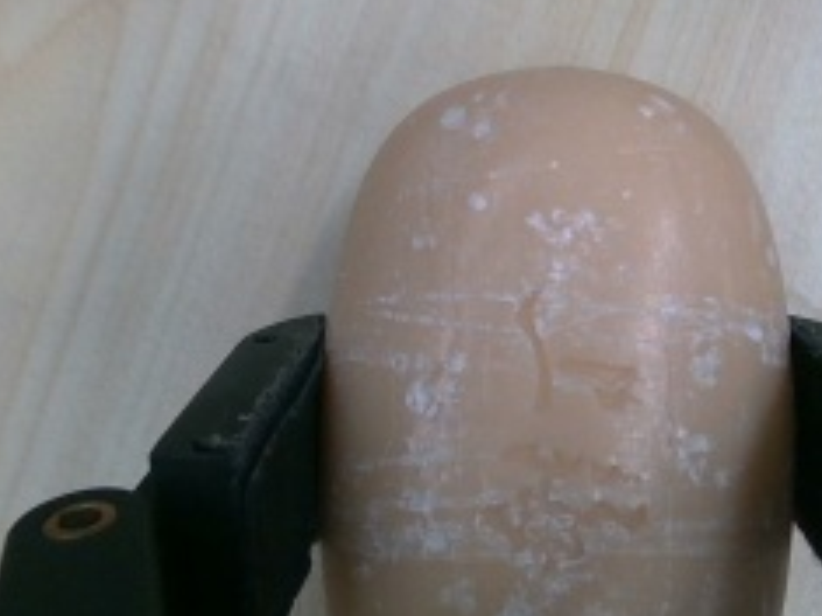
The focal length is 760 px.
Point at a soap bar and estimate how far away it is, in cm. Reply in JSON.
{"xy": [557, 393], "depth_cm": 7.4}
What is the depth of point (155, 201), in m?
0.13
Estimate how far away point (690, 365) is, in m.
0.08
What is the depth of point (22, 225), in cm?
12.6
